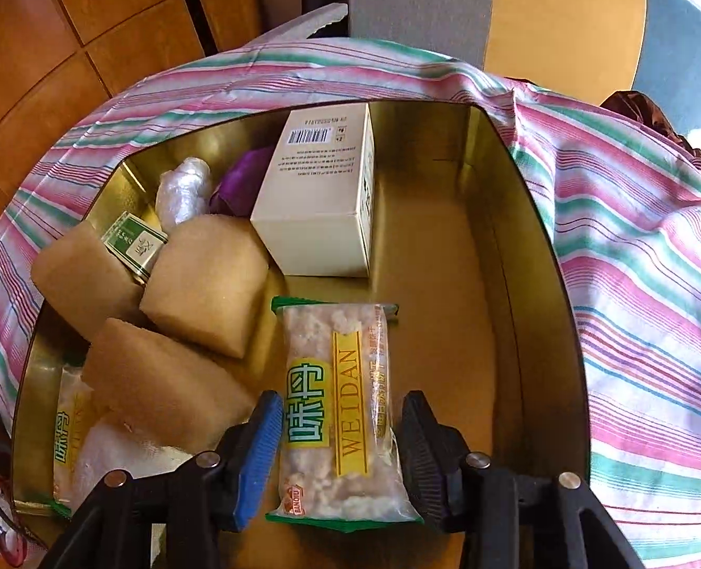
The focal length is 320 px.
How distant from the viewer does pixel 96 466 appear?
88 millimetres

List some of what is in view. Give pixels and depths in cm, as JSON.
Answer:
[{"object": "cracker packet", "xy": [339, 408], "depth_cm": 11.4}]

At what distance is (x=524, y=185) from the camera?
0.131 metres

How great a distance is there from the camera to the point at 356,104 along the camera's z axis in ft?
0.584

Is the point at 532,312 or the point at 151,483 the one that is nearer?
the point at 151,483

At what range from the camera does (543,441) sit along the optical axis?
105 millimetres

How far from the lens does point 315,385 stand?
120mm

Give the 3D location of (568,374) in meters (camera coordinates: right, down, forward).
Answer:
(0.080, 0.031, 0.095)

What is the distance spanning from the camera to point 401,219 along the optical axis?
19.5 centimetres

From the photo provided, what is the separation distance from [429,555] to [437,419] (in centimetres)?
6.7

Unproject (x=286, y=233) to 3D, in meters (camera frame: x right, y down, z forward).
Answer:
(-0.030, -0.024, 0.148)

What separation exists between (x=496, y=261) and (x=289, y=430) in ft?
0.459

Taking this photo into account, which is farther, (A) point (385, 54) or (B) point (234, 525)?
(A) point (385, 54)

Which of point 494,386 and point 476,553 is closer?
point 476,553

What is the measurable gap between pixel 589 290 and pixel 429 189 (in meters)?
0.121

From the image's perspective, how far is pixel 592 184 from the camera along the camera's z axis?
0.202 meters

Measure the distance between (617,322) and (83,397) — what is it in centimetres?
32.1

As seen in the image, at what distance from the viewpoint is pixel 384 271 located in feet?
0.582
